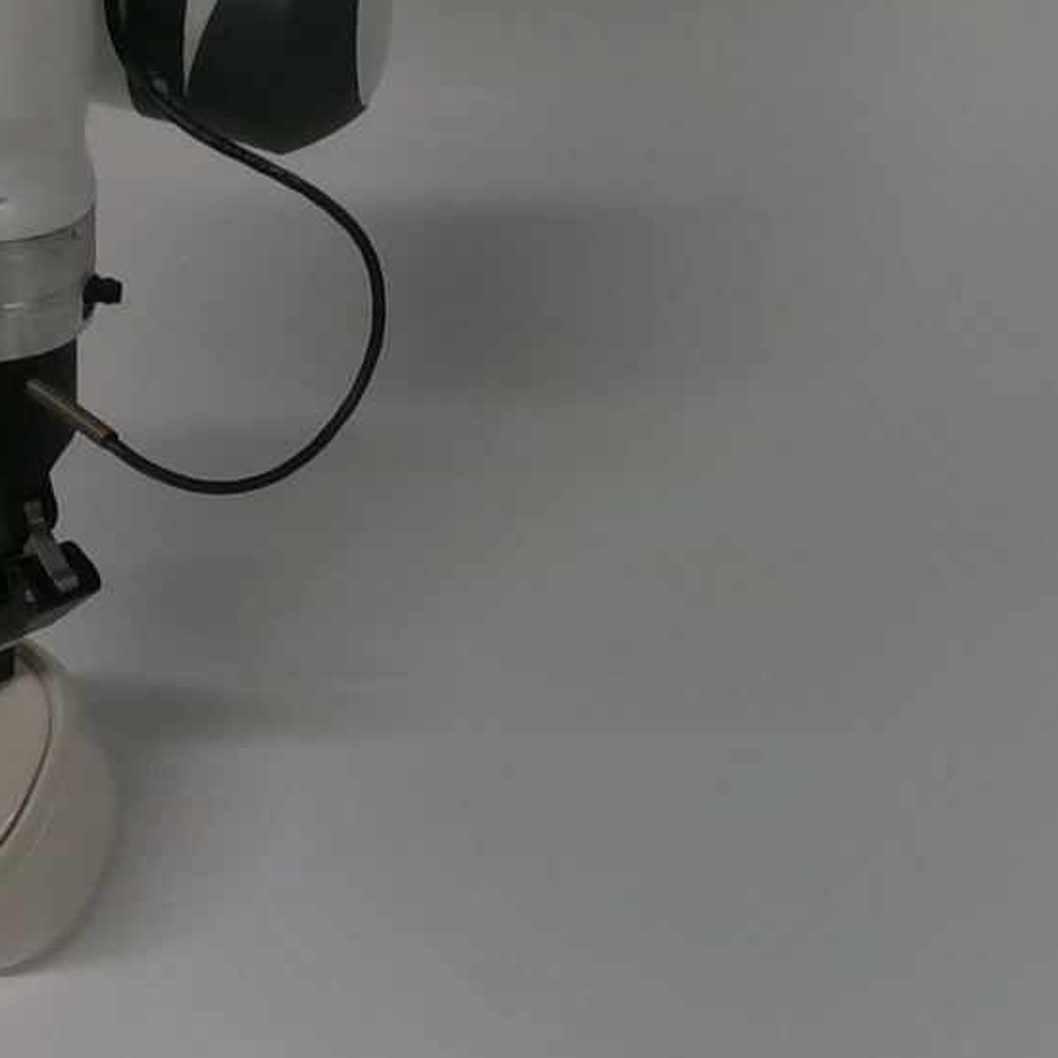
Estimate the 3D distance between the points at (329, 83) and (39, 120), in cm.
11.1
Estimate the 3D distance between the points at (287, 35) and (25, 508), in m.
0.203
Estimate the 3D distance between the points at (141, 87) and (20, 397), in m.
0.121
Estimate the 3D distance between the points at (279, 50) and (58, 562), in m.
0.209
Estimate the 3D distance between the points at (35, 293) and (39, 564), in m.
0.114
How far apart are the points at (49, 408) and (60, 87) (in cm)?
12.8
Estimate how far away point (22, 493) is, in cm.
64.2
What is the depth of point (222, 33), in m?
0.599
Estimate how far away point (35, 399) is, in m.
0.624
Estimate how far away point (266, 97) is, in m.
0.612
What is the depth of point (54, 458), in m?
0.648
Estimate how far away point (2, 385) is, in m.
0.609
